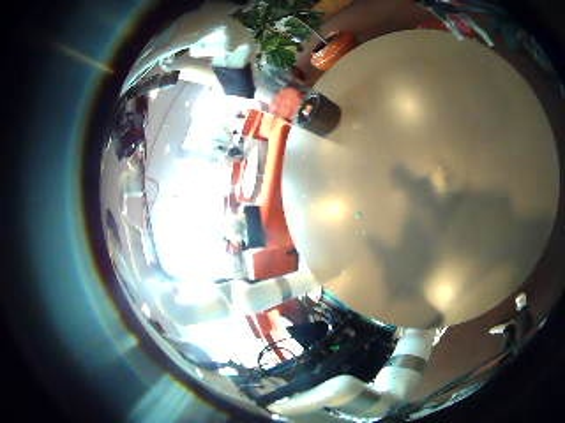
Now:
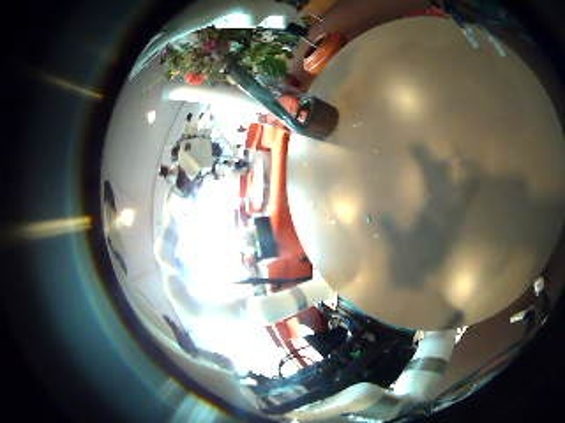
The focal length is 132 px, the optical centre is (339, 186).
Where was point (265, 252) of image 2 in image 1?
[252, 242]
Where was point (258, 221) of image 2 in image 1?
[248, 209]
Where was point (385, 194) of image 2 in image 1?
[378, 196]
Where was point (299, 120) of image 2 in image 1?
[303, 114]
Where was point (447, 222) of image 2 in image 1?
[434, 229]
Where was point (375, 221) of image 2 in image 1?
[366, 221]
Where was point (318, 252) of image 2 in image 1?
[307, 247]
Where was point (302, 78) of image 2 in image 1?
[309, 72]
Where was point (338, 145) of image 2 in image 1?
[337, 144]
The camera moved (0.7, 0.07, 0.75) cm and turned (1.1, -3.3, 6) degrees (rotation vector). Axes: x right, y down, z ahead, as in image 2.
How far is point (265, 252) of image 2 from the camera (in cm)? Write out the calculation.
Match in image 1: (252, 242)
Lens distortion: too large to triangulate
Depth ≈ 86.8 cm
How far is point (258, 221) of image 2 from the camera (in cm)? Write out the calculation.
Match in image 1: (248, 209)
Lens distortion: too large to triangulate
Depth ≈ 98.9 cm
